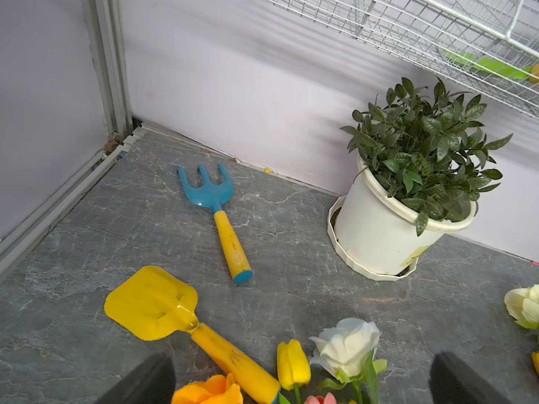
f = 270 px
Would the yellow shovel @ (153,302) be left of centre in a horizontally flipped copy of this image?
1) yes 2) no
2

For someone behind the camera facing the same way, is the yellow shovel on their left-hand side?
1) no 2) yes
2

